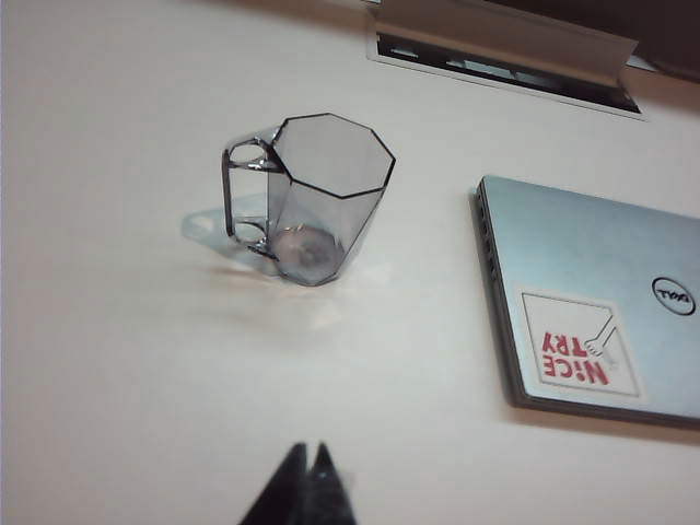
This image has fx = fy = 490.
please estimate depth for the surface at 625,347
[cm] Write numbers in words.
Thirty-eight centimetres
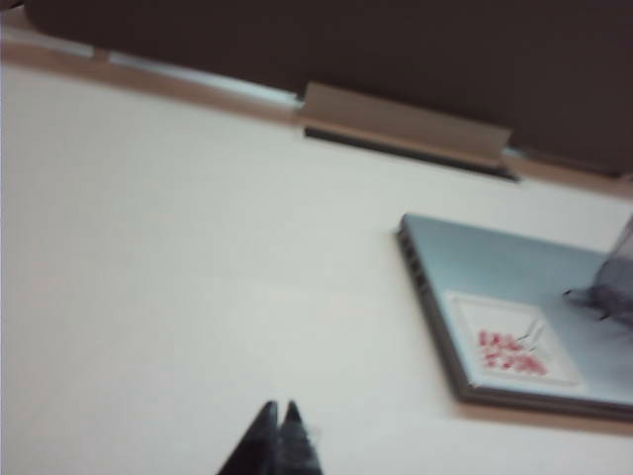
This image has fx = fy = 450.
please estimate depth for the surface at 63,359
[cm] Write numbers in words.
Twenty-six centimetres
